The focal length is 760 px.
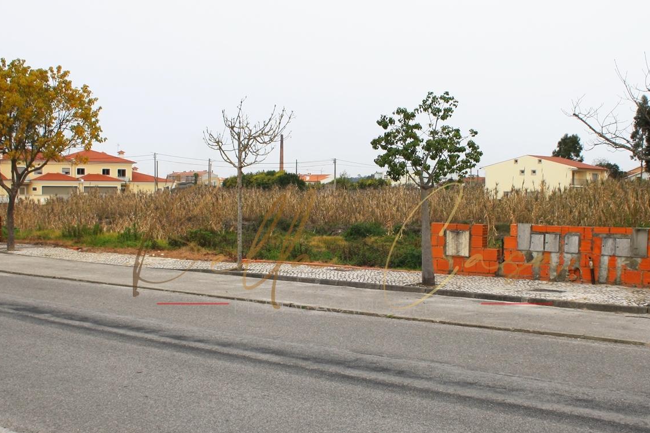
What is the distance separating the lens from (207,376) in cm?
769

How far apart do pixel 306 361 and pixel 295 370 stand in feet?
1.42

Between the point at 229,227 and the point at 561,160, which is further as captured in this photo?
the point at 561,160

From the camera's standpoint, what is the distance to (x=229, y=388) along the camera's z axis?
23.6 ft

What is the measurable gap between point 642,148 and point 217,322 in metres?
8.38

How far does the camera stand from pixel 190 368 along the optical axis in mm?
8107

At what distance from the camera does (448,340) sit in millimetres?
9826

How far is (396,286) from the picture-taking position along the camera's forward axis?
15.8 m

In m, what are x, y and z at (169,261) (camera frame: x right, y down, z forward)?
(-4.48, 1.31, 22.21)

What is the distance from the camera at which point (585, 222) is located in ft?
68.5

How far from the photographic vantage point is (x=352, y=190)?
32.6 metres

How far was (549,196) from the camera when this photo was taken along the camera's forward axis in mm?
23019

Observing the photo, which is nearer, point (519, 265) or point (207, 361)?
point (207, 361)

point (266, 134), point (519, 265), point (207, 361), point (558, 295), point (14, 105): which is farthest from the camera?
point (14, 105)

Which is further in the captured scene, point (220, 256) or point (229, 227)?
point (229, 227)

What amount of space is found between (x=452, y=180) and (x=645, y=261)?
4736 millimetres

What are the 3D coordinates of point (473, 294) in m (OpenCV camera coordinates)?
(2.82, 1.48, 14.30)

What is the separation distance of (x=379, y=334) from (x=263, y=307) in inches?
135

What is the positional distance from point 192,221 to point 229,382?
2319cm

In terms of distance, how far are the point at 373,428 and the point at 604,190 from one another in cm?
1841

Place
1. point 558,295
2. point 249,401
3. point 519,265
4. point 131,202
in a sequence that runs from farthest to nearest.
point 131,202, point 519,265, point 558,295, point 249,401

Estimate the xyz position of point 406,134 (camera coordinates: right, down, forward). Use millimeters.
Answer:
(1755, -1734, 16264)

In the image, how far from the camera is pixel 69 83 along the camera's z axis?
1076 inches
